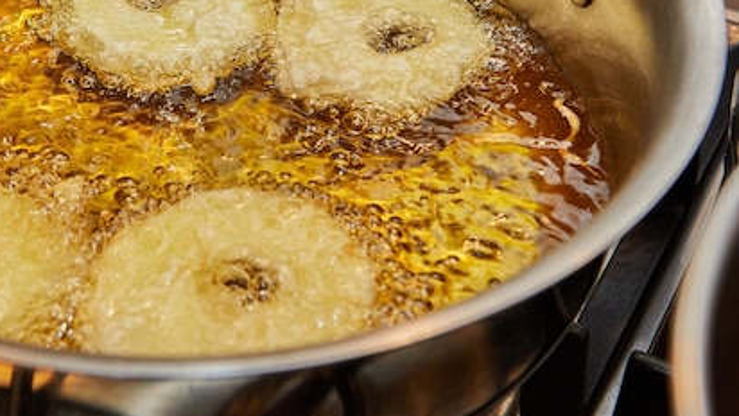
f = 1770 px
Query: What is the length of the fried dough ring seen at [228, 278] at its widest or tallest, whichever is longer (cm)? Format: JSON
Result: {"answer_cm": 8.1}
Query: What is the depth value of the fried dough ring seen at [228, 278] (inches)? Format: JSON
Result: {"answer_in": 20.0}
